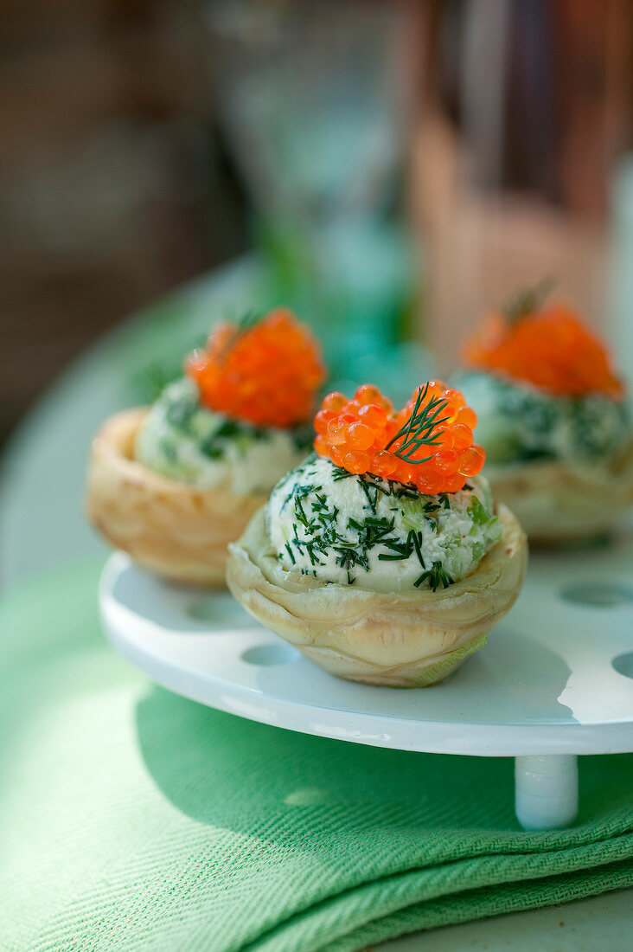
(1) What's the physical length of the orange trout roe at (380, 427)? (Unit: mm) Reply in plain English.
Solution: The true length of the orange trout roe at (380, 427), not its pixel size, is 32 millimeters.
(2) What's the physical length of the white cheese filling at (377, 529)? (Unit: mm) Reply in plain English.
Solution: The true length of the white cheese filling at (377, 529), not its pixel size, is 43 millimeters.
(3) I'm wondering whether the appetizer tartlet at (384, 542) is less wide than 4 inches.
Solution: Yes
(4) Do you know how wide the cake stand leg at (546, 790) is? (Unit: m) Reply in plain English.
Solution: Measured across, the cake stand leg at (546, 790) comes to 0.012 meters.
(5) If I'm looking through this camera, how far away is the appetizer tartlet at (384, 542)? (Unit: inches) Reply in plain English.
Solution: The appetizer tartlet at (384, 542) lies at roughly 11.0 inches from the camera.
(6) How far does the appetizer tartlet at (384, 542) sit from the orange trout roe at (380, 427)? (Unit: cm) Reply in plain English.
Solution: Taking depth into account, the orange trout roe at (380, 427) and the appetizer tartlet at (384, 542) are 2.1 centimeters apart.
